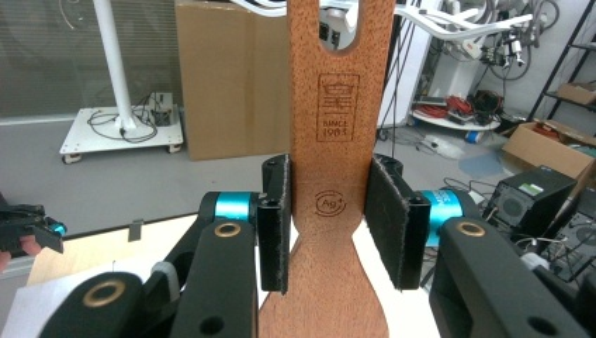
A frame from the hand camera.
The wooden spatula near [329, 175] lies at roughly 10 centimetres from the camera.
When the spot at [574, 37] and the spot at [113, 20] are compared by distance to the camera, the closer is the spot at [113, 20].
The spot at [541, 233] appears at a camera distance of 154 centimetres.
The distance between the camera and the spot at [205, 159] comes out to 196 centimetres.
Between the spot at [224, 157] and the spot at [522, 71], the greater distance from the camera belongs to the spot at [522, 71].
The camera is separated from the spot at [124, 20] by 204 centimetres.
